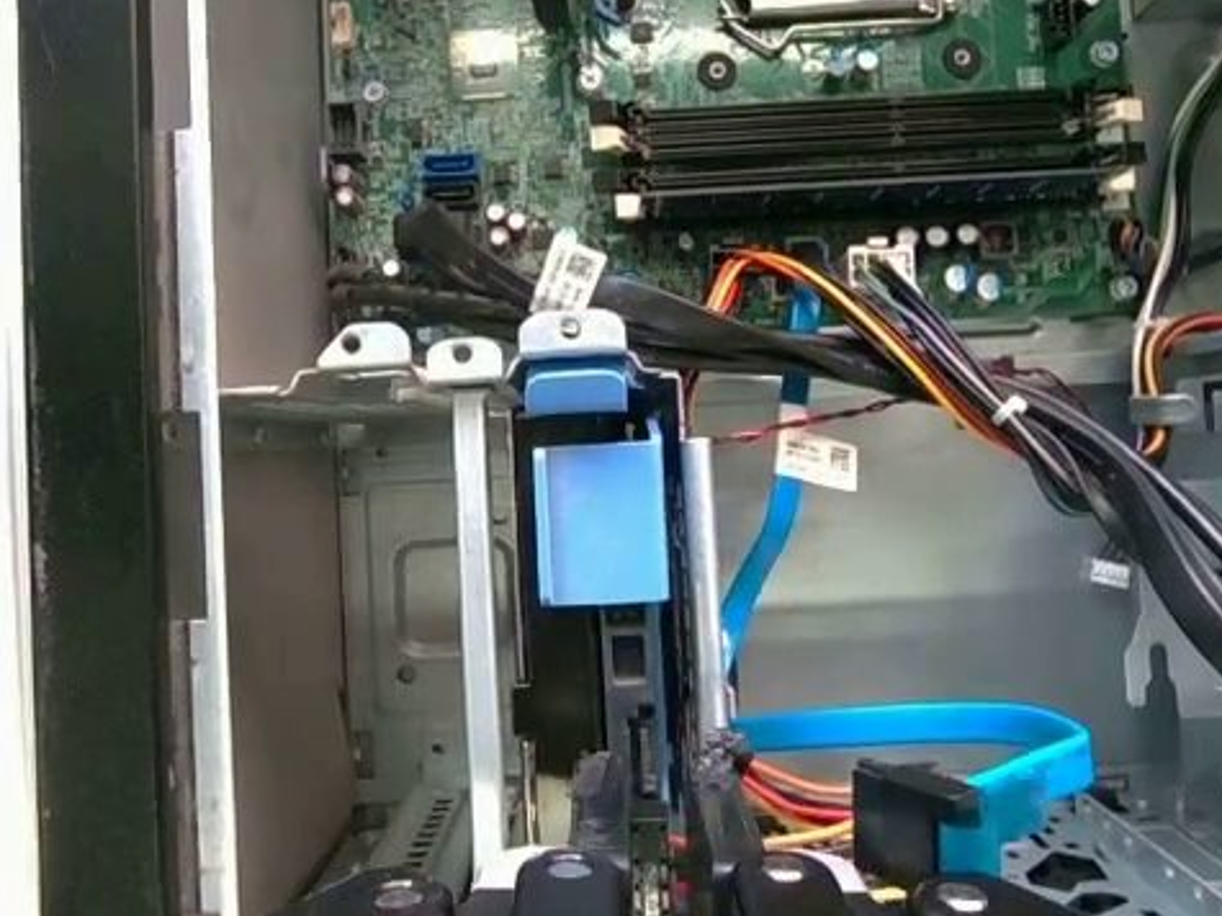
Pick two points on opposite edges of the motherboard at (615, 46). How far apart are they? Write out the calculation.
True size ≈ 24.3 cm
Opposite edges: (325, 46), (1122, 46)
Size in pixels = 1122 - 325 = 797 px
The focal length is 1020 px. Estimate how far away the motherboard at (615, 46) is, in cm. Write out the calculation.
Distance from the camera = focal length * true size / size in pixels = 1020 * 24.3 / 797 = 31.1 cm
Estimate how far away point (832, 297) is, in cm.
26.3
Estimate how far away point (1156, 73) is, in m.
0.32
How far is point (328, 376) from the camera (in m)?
0.17
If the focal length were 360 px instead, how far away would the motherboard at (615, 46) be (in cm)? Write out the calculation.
Distance from the camera = focal length * true size / size in pixels = 360 * 24.3 / 797 = 11.0 cm
